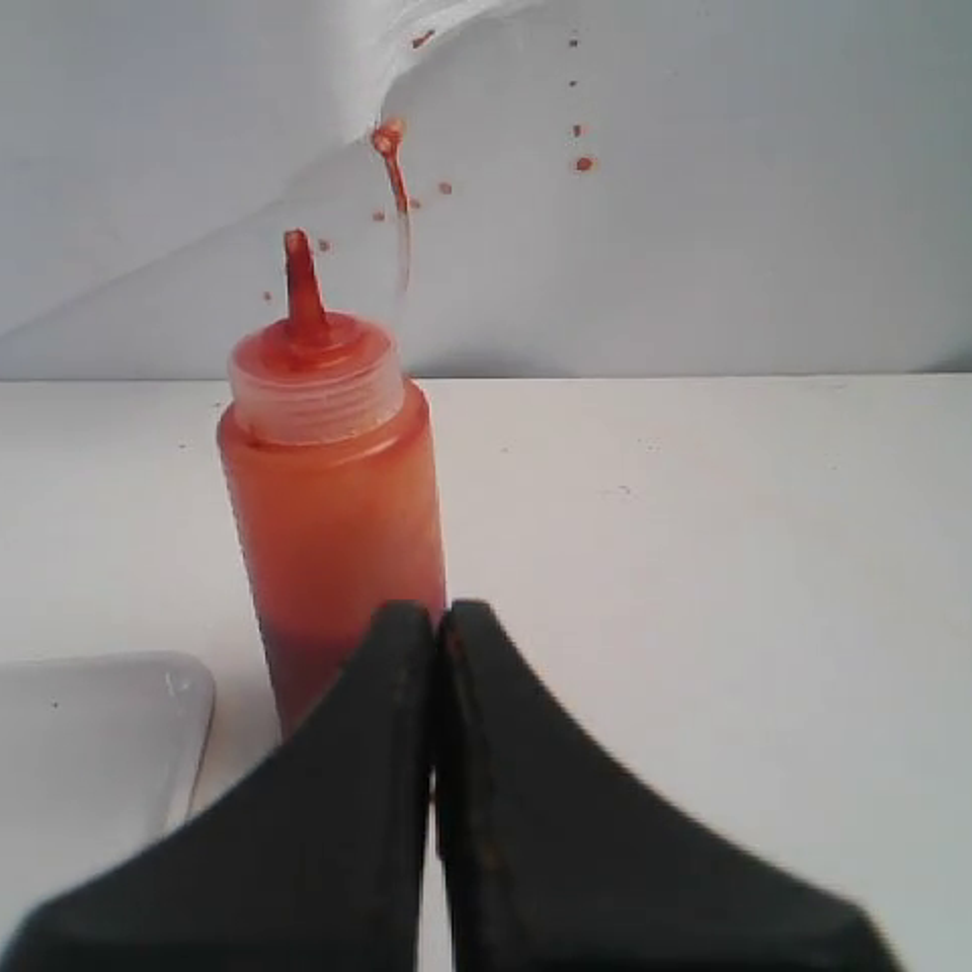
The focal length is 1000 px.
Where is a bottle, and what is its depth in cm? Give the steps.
Location: (333, 517)
Endpoints: (229, 497), (434, 451)
Size in pixels = √((434 - 229)² + (497 - 451)²) = 210 px
True size ≈ 7.3 cm
Depth = focal length × true size / size in pixels = 1000 × 7.3 / 210 = 34.8 cm
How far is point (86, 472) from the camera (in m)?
0.650
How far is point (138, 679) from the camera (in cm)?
45.9
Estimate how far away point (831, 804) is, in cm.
38.2
